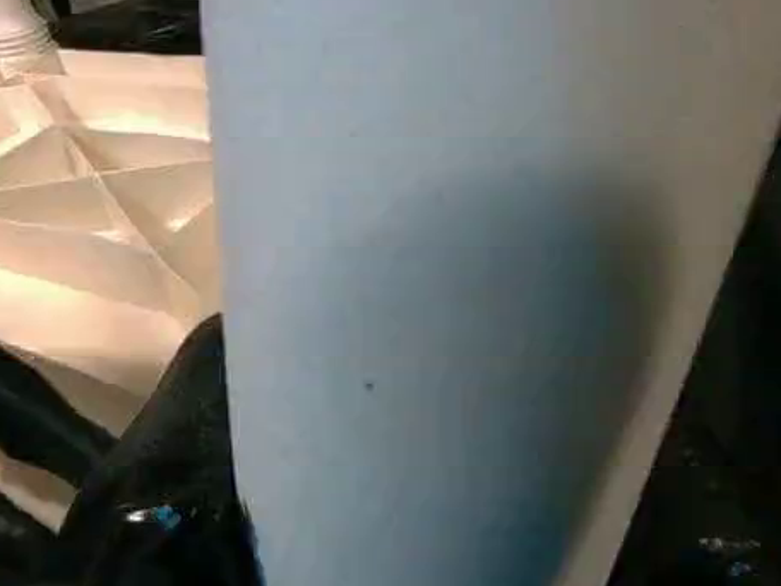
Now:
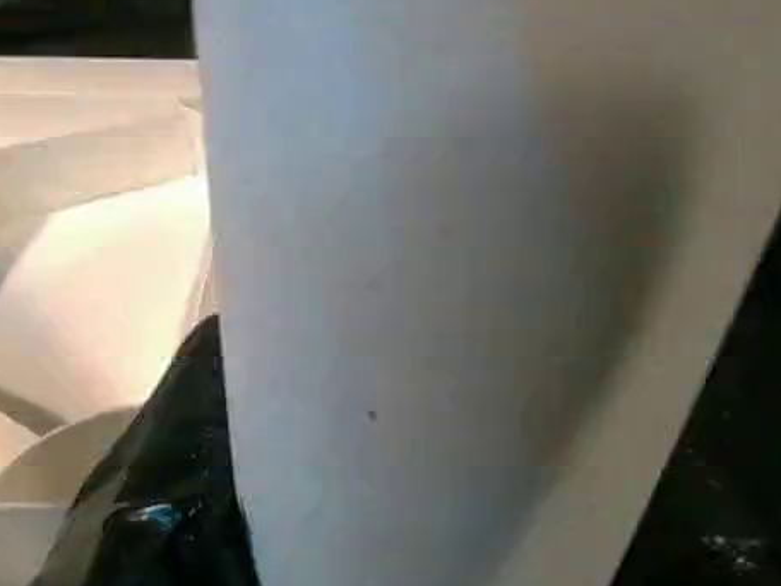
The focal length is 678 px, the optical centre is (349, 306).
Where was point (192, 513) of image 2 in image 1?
on the gripper
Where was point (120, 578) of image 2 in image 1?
on the gripper
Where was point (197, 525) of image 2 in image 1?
on the gripper
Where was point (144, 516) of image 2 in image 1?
on the gripper
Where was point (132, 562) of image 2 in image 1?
on the gripper
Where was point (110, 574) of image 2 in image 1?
on the gripper
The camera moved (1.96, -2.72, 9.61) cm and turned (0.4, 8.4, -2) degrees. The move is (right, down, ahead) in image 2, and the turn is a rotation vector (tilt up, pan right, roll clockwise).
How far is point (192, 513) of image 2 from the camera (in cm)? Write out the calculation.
In image 1: it moves with the camera, so can't triangulate
Depth by eye: about 6.9 cm
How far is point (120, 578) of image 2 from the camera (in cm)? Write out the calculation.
In image 1: it moves with the camera, so can't triangulate
Depth by eye: about 6.3 cm
